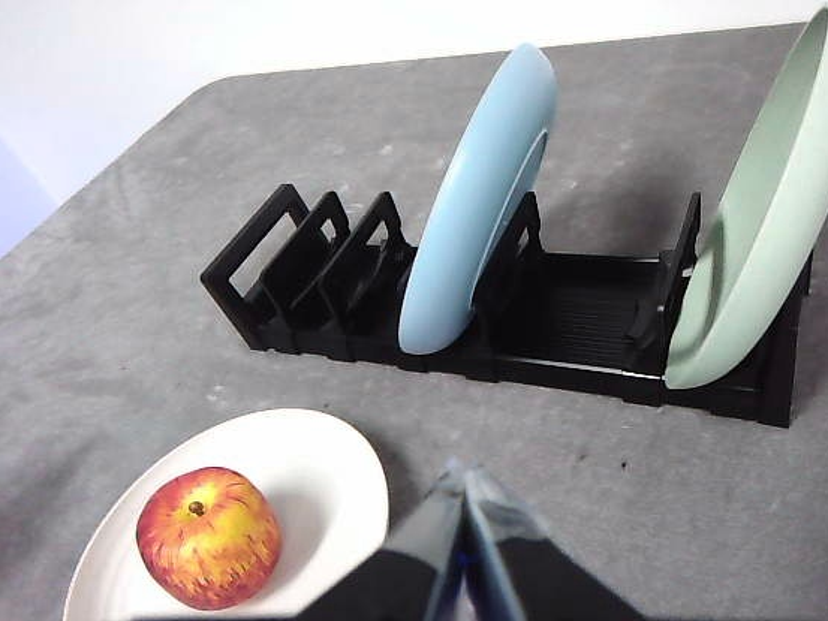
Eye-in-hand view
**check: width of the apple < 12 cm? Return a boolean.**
True

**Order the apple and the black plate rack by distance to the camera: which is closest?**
apple

